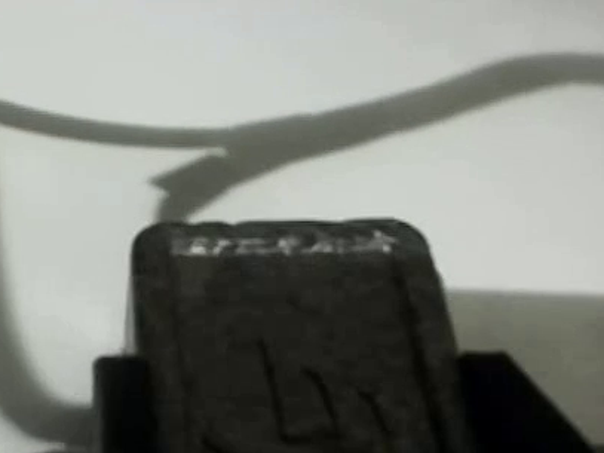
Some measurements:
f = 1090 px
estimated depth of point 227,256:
168 mm
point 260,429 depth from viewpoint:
150 mm
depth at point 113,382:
147 mm
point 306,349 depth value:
160 mm
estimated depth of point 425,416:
157 mm
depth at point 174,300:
162 mm
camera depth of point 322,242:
173 mm
